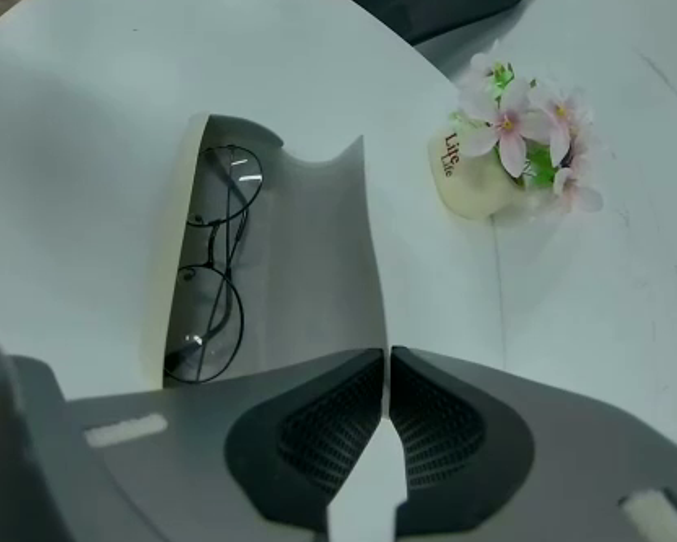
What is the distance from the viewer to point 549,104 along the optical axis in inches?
4.04

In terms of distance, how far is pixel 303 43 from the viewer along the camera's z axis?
185mm

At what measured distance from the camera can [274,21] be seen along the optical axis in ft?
0.56

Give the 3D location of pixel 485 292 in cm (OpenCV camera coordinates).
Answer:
(17.0, 2.9, 25.6)

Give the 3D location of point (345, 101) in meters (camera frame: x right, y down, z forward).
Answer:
(0.002, -0.158, 0.199)

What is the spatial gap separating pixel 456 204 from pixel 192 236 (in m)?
0.24

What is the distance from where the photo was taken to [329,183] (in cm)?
16.9

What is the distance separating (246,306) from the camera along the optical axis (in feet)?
0.42

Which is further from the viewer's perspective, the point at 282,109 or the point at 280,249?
the point at 282,109

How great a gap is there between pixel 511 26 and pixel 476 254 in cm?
54.9

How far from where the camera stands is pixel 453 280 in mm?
228

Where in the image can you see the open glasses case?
(295,280)

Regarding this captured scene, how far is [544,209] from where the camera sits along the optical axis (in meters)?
0.17

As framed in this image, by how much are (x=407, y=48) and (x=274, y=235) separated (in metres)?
0.40

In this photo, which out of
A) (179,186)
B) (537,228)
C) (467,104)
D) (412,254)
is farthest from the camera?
(537,228)

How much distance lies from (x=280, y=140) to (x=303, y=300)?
0.348 ft

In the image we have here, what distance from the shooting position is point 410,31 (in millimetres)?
427

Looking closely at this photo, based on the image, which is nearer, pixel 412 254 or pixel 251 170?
pixel 251 170
